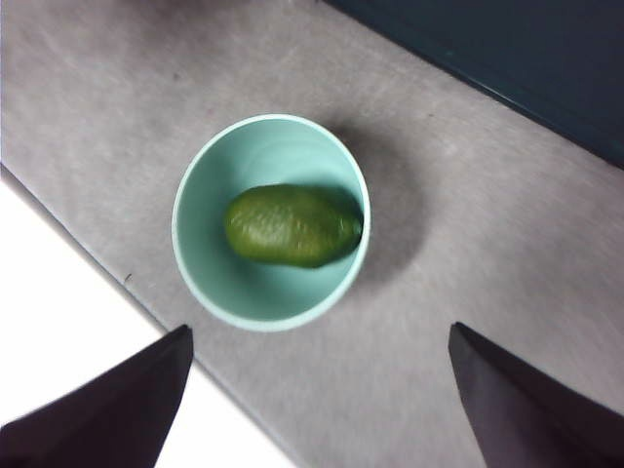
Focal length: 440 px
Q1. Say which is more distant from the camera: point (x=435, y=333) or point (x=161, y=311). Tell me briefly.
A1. Depth comparison of point (x=435, y=333) and point (x=161, y=311): the farther is point (x=161, y=311).

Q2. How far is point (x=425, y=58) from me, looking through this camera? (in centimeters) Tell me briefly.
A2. From the viewpoint of this photo, point (x=425, y=58) is 27.7 cm away.

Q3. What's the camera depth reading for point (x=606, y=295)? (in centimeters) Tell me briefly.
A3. In this image, the depth of point (x=606, y=295) is roughly 23.7 cm.

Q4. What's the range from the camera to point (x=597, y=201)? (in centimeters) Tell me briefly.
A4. The distance from the camera to point (x=597, y=201) is 24.3 cm.

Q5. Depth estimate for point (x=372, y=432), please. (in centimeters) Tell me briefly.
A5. The camera is separated from point (x=372, y=432) by 26.9 cm.

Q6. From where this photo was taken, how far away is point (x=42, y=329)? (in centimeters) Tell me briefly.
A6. Point (x=42, y=329) is at a depth of 35.9 cm.

